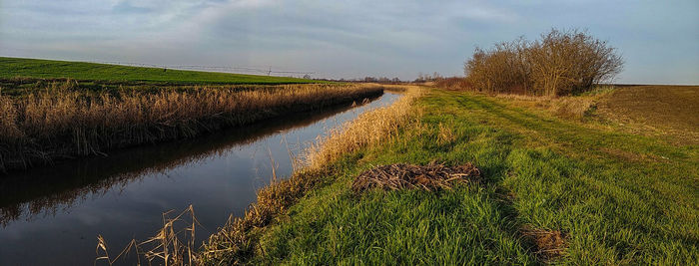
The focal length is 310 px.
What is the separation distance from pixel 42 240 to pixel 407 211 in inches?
226

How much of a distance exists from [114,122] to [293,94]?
12.5 m

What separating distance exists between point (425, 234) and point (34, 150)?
33.2 ft

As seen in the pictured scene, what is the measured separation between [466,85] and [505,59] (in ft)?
43.0

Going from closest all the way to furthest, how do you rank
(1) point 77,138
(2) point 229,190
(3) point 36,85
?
1. (2) point 229,190
2. (1) point 77,138
3. (3) point 36,85

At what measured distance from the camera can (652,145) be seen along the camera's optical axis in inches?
308

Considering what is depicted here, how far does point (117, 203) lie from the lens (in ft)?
21.2

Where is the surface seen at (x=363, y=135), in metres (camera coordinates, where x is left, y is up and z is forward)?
(-0.38, -0.08, 8.30)

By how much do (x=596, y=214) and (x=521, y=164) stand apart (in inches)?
77.9

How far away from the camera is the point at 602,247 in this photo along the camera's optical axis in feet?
8.94

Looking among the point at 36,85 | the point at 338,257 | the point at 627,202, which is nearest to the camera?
the point at 338,257

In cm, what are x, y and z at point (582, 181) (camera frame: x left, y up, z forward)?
(-339, -71, 457)

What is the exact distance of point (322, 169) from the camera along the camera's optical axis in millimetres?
6598

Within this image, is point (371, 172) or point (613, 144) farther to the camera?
point (613, 144)

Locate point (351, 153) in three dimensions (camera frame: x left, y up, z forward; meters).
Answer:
(-0.06, -0.52, 7.75)

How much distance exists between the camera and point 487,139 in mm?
7555

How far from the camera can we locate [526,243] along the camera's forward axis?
3086 millimetres

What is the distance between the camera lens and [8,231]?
521 centimetres

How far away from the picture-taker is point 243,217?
5.56 meters

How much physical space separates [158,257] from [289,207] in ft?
6.12

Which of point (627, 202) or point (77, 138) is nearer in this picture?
point (627, 202)

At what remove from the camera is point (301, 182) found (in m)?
5.96

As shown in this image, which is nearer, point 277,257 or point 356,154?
point 277,257
